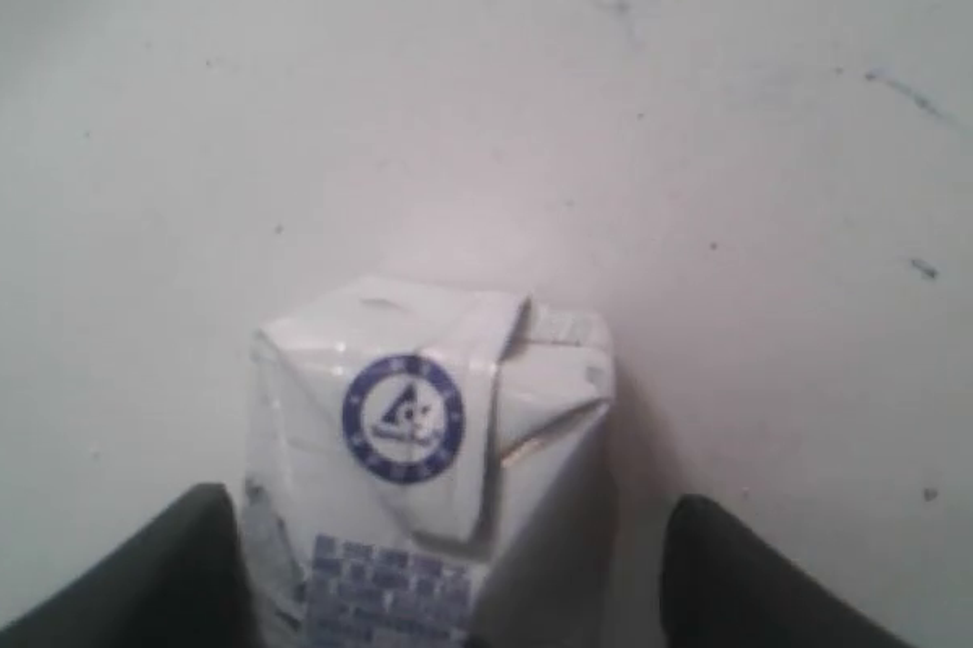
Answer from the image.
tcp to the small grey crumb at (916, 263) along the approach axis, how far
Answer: Around 1.1 centimeters forward.
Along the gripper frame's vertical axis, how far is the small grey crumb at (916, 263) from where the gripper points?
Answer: Move the gripper 4.4 centimeters up.
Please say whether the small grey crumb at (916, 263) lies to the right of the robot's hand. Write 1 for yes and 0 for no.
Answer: 1
